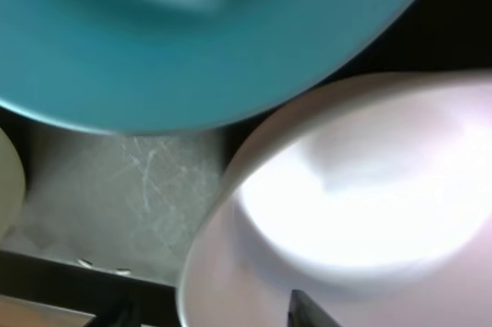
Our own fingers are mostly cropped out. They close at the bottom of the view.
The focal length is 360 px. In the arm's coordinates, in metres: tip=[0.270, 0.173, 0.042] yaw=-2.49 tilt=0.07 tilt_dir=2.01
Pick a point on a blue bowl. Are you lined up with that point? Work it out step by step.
Blue bowl: at (115, 65)
Spot straight below the gripper: (210, 284)
Error right in the image ≈ -0.024 m
Error up in the image ≈ 0.061 m
Image right, in the arm's axes = (cos(yaw), sin(yaw)) = (cos(-2.49), sin(-2.49)) = (-0.795, -0.606)
Image up, in the arm's axes = (-sin(yaw), cos(yaw)) = (0.606, -0.795)
Move = error right · image right + error up · image up = -0.024 · (-0.795, -0.606) + 0.061 · (0.606, -0.795) = (0.056, -0.034) m
New position = tip + move = (0.270, 0.173) + (0.056, -0.034) = (0.326, 0.139) m
Distance to move = √(0.056² + (-0.034)²) = 0.066 m
Lined up (within 0.02 m)? 0.066 ≥ 0.02, so no
